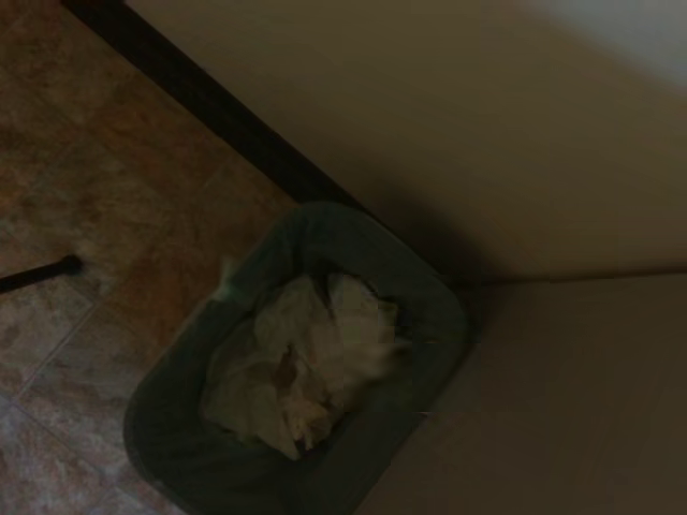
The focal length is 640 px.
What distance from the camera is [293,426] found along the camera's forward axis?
89.5 cm

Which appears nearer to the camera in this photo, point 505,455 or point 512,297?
point 505,455

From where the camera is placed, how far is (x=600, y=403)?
1.451 feet

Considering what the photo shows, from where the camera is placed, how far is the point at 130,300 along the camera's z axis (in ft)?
3.651

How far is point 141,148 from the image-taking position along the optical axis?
1135 millimetres

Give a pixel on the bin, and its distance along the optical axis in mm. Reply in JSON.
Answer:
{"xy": [433, 322], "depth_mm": 800}

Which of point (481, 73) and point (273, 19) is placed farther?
point (273, 19)

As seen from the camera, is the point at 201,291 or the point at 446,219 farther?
the point at 201,291

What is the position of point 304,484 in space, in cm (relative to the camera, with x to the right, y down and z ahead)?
(-6.0, 27.8, 80.5)

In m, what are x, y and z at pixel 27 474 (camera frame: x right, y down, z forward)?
(-0.541, 0.355, 1.079)

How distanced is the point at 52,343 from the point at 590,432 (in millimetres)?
942

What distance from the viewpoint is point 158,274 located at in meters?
1.121

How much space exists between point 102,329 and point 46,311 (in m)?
0.096

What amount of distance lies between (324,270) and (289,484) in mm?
295

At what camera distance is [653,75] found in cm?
34.7

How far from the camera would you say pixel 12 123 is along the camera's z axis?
1111 mm

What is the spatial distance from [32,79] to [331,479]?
85.5 cm

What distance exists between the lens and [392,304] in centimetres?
90.0
